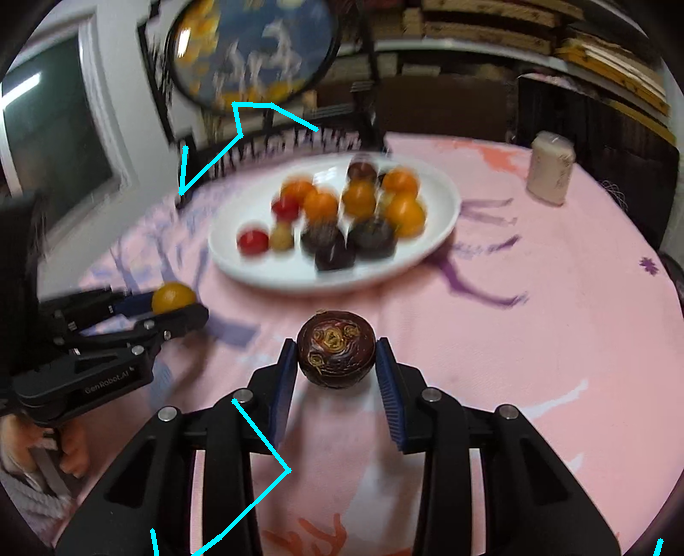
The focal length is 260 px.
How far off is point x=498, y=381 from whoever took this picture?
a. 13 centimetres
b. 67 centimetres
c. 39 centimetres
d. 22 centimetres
a
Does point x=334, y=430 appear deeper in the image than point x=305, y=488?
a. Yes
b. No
a
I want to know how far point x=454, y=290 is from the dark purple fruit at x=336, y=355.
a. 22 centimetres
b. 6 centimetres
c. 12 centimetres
c
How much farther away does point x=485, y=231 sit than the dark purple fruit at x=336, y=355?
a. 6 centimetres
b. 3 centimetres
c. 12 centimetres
c
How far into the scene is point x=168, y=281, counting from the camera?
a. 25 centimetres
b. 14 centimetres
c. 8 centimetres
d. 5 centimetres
a
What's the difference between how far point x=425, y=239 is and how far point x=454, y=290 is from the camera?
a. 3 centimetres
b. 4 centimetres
a
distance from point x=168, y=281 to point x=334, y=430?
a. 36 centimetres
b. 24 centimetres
b
